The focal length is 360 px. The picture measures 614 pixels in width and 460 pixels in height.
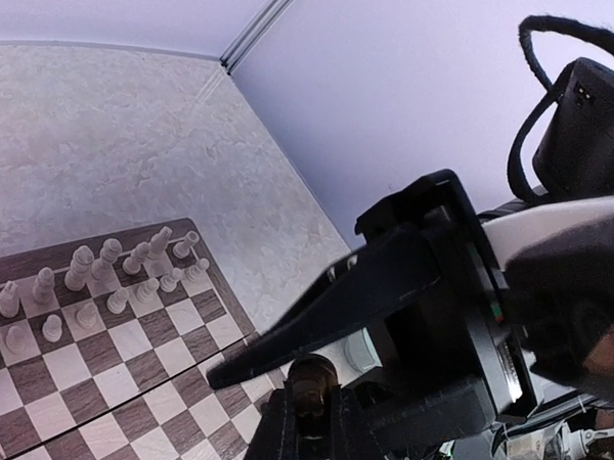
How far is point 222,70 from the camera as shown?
26.74 inches

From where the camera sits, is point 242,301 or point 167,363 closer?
point 167,363

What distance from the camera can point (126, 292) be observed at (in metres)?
0.26

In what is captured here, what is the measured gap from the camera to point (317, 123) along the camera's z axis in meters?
0.70

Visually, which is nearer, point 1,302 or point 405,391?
point 405,391

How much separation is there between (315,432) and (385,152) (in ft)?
2.02

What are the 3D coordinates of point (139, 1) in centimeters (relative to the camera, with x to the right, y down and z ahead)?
(-27.0, -36.7, 45.7)

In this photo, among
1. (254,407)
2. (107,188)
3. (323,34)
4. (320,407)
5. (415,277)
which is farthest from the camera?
(323,34)

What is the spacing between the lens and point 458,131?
569 millimetres

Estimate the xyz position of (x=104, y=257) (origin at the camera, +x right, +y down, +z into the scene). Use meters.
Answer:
(-0.158, 0.022, 0.252)

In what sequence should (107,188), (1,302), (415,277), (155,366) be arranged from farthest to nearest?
(107,188) > (155,366) > (1,302) > (415,277)

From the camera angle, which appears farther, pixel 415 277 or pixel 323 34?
pixel 323 34

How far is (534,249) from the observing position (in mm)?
64

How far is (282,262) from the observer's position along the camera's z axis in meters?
0.50

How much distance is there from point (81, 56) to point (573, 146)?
575mm

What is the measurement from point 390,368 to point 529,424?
2.342ft

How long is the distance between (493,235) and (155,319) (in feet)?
0.92

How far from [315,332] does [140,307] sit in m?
0.24

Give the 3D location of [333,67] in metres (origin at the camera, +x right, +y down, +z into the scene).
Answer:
(0.051, -0.316, 0.656)

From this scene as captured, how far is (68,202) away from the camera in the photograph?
31.0 centimetres

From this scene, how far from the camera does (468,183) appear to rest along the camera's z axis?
584mm

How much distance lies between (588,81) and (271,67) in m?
0.71

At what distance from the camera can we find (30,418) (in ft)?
0.57
